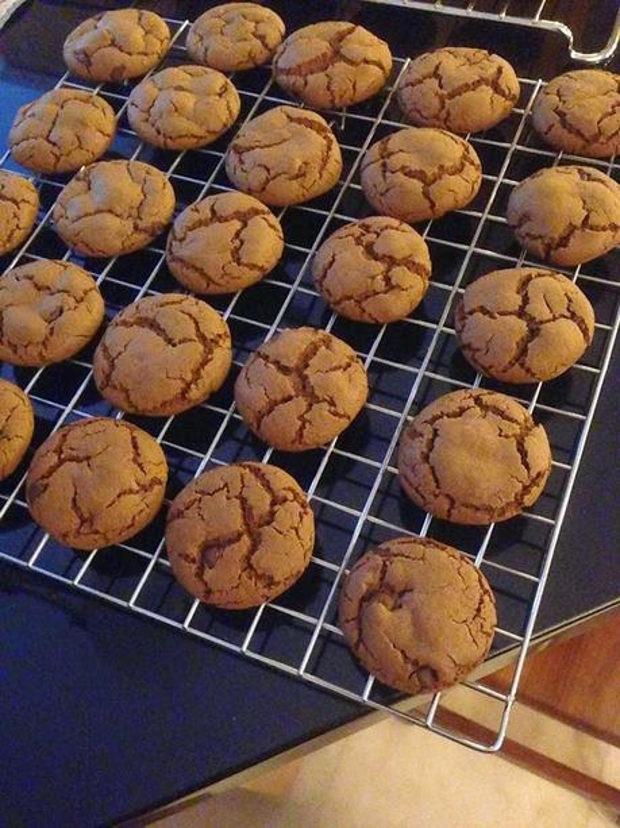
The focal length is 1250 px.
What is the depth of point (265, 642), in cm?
51.8
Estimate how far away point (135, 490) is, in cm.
53.9
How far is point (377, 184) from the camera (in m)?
0.620
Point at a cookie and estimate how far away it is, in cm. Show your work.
Position in the image: (418, 613)
Edges: (358, 561), (476, 666)
Size in pixels = √((476 - 358)² + (666 - 561)²) = 158 px
Actual size ≈ 6.3 cm
Distance = focal length · actual size / size in pixels = 1250 · 6.3 / 158 = 49.8 cm
